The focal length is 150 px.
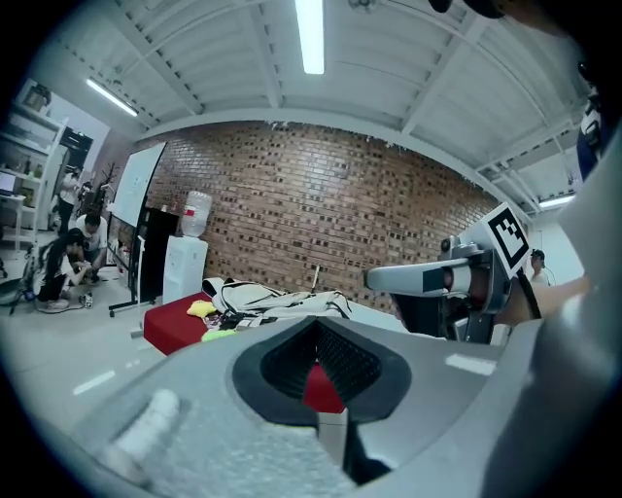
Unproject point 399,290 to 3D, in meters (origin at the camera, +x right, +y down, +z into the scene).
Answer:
(0.087, 0.046, 0.133)

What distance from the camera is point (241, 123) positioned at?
1.495 metres

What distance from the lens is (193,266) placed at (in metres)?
1.174

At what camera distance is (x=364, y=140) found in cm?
144.2

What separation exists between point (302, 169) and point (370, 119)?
115.7 cm

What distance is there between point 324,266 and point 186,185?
2008 mm

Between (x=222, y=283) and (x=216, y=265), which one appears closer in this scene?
(x=222, y=283)

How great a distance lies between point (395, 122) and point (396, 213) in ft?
4.208

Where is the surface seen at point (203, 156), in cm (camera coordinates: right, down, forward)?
(-143.3, -115.9, 148.6)

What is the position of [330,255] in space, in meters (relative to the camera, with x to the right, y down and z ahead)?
(0.168, 0.101, 1.408)

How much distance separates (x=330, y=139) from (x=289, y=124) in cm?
56.2

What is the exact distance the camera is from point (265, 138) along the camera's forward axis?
147.1 centimetres

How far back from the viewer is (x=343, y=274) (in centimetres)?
140.0

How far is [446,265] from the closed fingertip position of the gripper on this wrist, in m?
0.126

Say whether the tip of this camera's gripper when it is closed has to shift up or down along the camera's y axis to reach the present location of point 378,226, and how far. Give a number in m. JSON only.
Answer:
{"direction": "up", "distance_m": 0.242}

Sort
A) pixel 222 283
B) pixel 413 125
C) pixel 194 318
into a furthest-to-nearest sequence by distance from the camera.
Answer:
pixel 413 125 > pixel 222 283 > pixel 194 318

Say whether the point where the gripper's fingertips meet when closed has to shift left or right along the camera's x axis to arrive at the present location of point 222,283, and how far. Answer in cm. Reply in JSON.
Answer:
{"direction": "left", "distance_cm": 40.6}

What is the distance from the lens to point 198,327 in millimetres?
329

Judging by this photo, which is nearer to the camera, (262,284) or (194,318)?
(194,318)

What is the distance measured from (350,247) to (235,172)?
4.926ft

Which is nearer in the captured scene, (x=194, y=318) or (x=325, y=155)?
(x=194, y=318)

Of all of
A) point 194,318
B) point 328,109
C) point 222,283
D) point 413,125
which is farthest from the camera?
point 328,109

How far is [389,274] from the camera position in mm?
141

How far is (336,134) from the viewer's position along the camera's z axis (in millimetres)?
1453

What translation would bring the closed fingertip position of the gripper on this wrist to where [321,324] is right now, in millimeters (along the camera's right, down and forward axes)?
(-2, 6, -9)

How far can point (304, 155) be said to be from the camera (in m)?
1.449

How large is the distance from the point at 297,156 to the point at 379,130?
105.8cm
